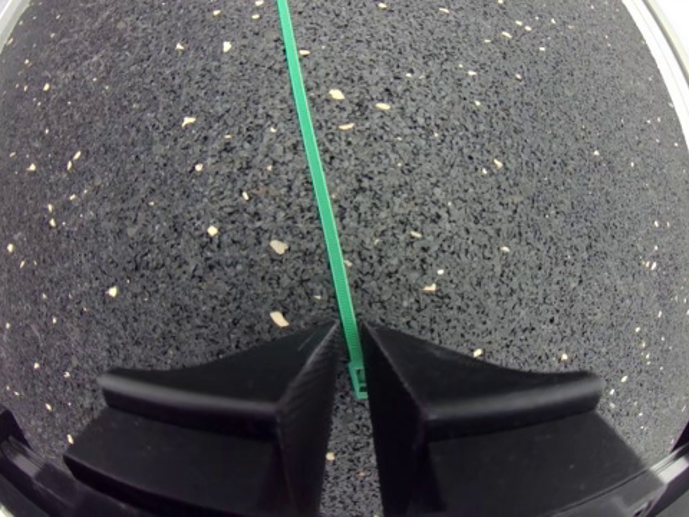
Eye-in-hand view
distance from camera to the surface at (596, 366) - 12.5 cm.
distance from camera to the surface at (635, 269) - 13.2 cm.
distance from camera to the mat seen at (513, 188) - 12.6 cm.
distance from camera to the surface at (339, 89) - 12.3 cm.
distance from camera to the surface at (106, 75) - 11.4 cm.
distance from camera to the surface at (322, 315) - 11.6 cm.
